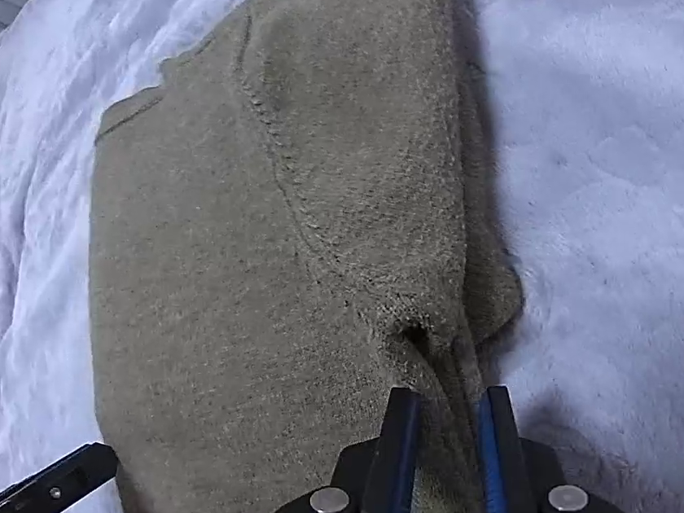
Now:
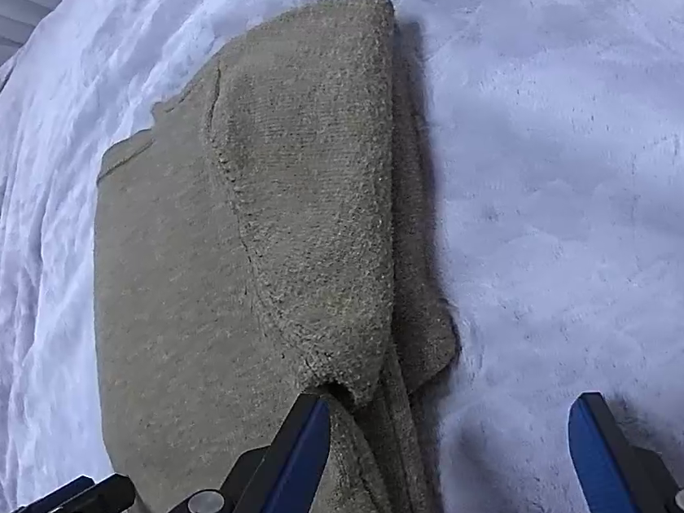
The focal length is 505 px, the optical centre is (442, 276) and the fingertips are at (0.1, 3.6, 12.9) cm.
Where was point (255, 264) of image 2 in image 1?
[297, 207]
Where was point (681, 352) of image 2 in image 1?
out of view
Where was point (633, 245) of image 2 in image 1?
out of view
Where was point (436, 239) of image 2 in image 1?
[497, 187]
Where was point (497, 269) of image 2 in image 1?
[566, 216]
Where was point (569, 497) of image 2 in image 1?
[657, 449]
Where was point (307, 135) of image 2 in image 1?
[361, 74]
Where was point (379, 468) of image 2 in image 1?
[457, 426]
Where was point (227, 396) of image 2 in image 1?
[261, 354]
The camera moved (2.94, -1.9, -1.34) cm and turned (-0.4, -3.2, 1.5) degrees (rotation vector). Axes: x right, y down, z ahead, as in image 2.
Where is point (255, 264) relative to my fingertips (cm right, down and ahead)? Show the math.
Same point in image 1: (297, 207)
Lens distortion: small
With the camera's turn undone = (297, 207) rotated by (0.4, 3.2, -1.5) degrees = (325, 208)
Parallax in x = 325 - 255 = 70 px
Pixels from centre = 325 - 442 = -117 px
Depth = (focal length · move right - pixels from centre · move ahead) / parallax = (505 · 2.94 - (-117) · (-1.34)) / 70 = (1484.7 - 156.78) / 70 = 1327.92 / 70 = 19.0 cm
Right of the camera ≈ -7.3 cm
Down from the camera ≈ -0.5 cm
From the fingertips = (right, down, depth) - fingertips = (-7.3, -0.5, 19.0) - (0.1, 3.6, 12.9) = (-7.4, -4.1, 6.1) cm
Between the fingers? no
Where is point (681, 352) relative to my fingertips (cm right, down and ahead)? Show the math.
Same point in image 1: out of view, so can't triangulate
Depth ≈ 12.3 cm
Right of the camera ≈ 6.4 cm
Down from the camera ≈ 2.1 cm
From the fingertips = (right, down, depth) - fingertips = (6.4, 2.1, 12.3) - (0.1, 3.6, 12.9) = (6.3, -1.5, -0.6) cm
Between the fingers? no
